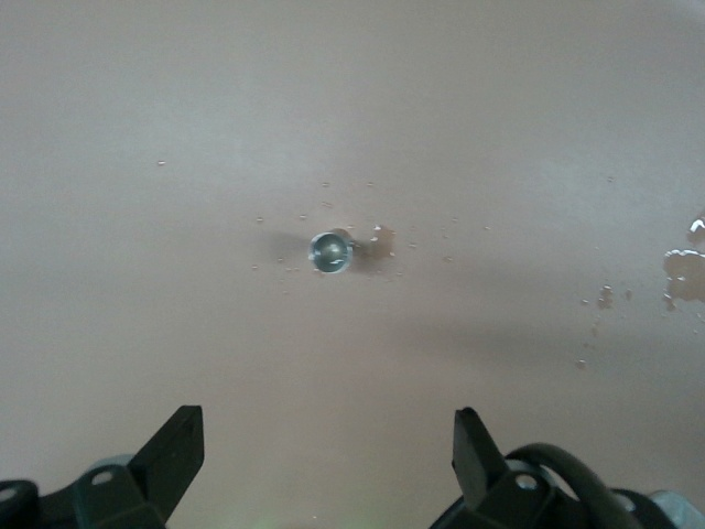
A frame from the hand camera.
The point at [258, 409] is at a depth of 65.6 cm.
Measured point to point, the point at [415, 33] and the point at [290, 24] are 16.9 cm apart.
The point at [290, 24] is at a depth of 56.9 cm.
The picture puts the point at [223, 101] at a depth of 58.7 cm.
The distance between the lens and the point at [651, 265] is 60.2 cm.
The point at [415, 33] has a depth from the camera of 56.5 cm.
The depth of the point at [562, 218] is 59.6 cm.
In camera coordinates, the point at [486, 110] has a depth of 57.7 cm.
